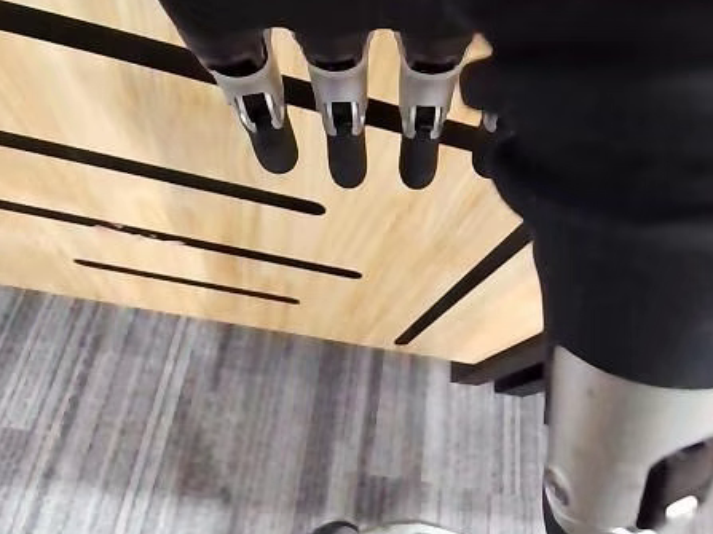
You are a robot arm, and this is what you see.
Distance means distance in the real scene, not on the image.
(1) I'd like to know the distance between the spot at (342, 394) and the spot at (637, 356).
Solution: ~65.5 cm
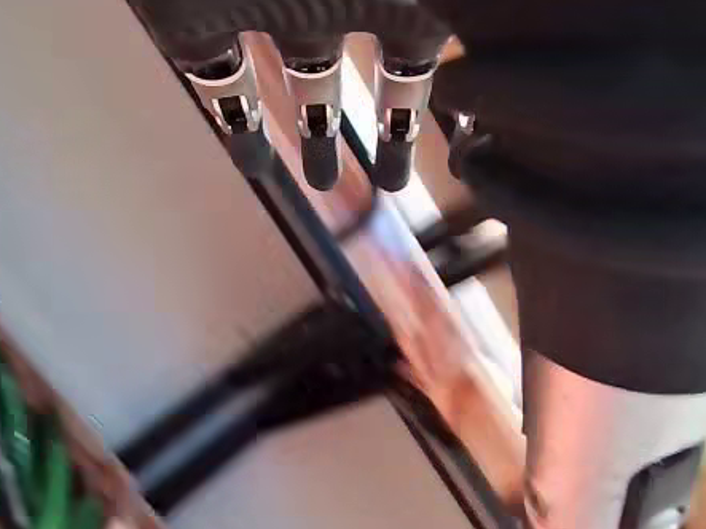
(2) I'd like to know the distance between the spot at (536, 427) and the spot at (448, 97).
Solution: ~6.1 cm
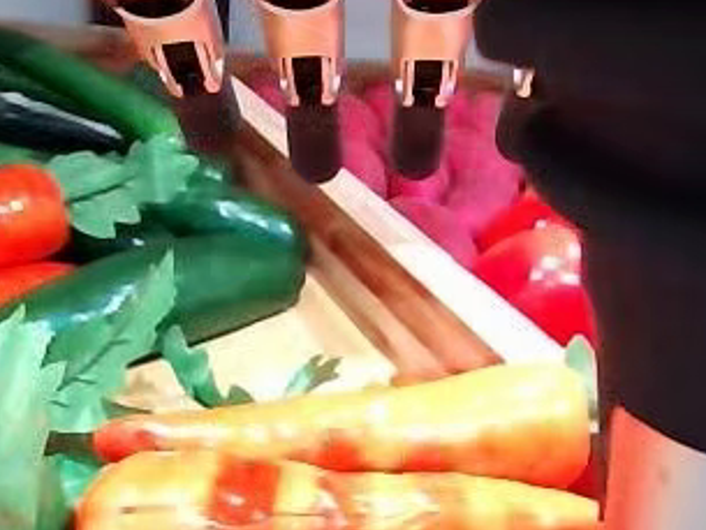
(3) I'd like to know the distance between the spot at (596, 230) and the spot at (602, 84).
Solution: ~1.4 cm
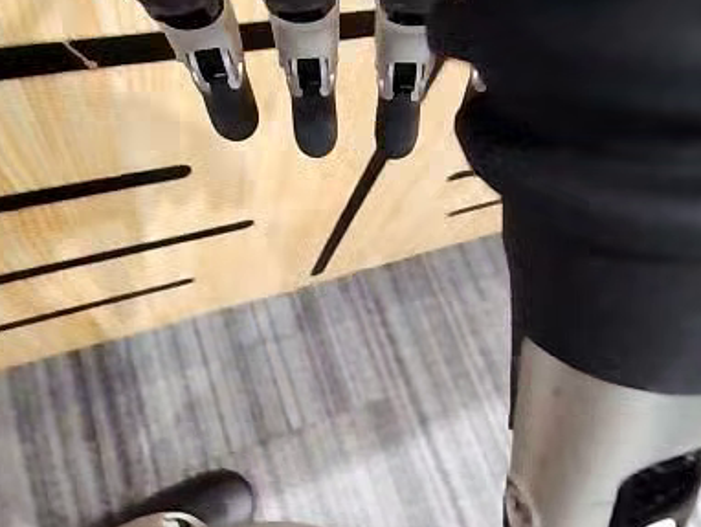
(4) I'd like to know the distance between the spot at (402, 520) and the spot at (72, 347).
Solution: ~41.7 cm
